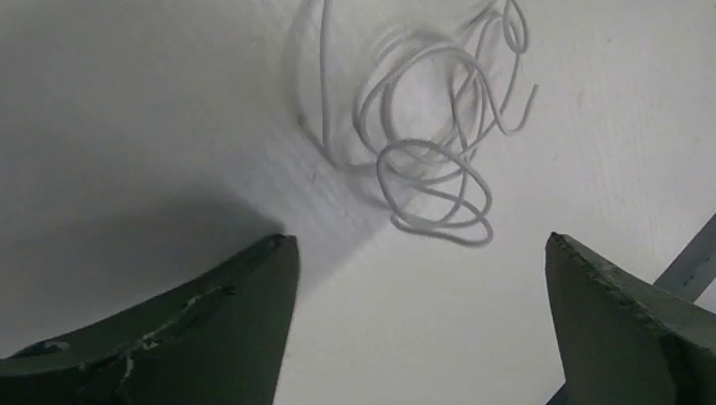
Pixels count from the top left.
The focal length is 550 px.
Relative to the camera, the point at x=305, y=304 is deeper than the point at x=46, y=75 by 71 mm.
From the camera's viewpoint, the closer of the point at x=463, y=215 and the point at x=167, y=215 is the point at x=167, y=215.
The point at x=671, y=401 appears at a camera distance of 70 mm.
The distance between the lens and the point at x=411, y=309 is 210 mm.
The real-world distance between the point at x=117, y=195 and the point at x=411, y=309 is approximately 120 mm.
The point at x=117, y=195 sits 122 mm from the camera.
